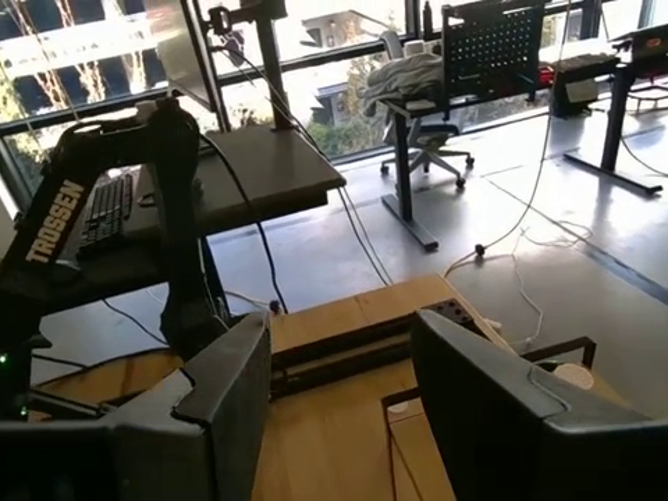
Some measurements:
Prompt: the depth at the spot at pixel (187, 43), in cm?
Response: 79.2 centimeters

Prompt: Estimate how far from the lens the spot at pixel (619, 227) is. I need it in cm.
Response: 247.8 centimeters

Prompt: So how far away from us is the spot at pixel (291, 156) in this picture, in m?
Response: 1.112 meters

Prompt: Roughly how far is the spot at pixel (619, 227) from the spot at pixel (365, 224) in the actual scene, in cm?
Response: 138.9 centimeters

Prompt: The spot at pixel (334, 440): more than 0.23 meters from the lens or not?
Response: yes

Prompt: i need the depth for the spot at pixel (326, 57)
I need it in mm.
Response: 3482 millimeters

